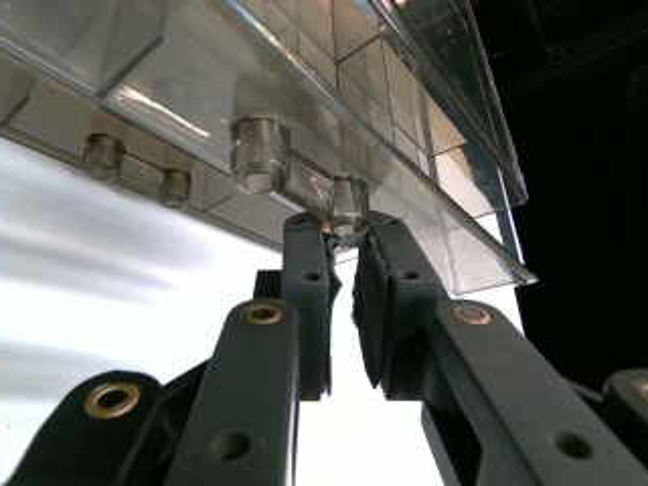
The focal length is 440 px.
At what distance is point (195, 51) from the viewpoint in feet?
0.307

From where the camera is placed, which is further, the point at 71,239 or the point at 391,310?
the point at 71,239

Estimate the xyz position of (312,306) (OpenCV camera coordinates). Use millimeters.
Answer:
(-2, 12, 80)

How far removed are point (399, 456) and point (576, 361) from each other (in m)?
0.928

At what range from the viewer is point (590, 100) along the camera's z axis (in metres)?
1.114

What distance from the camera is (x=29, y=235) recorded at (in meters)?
0.122

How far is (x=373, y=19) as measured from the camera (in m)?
0.099

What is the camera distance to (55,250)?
0.416ft

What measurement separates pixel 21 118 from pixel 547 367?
0.139 m

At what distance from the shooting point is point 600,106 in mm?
1101

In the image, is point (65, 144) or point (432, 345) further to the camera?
point (65, 144)

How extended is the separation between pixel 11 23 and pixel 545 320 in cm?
114.1

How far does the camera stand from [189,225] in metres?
0.168

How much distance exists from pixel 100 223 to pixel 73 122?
0.034 meters

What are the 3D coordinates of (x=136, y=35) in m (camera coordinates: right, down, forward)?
(-0.042, -0.046, 0.095)

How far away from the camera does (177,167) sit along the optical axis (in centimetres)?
14.2

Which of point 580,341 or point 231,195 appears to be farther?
point 580,341

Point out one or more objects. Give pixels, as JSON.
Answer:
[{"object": "box", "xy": [215, 82]}, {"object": "small clear latch peg", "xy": [349, 205]}]
